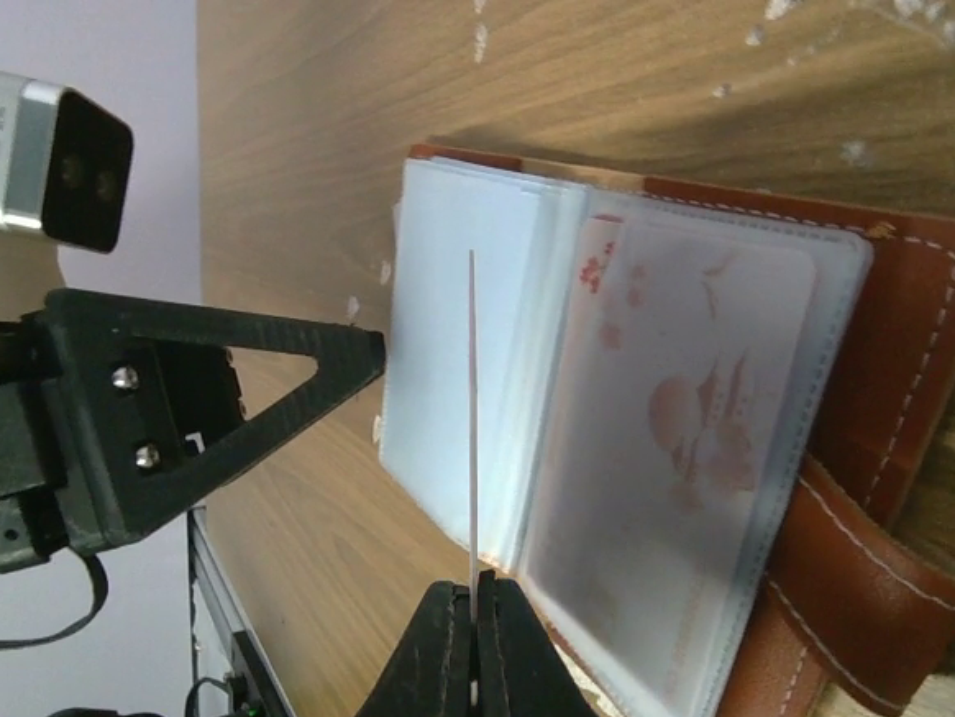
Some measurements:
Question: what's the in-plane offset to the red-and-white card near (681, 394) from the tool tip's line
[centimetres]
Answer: right by 3 / up by 2

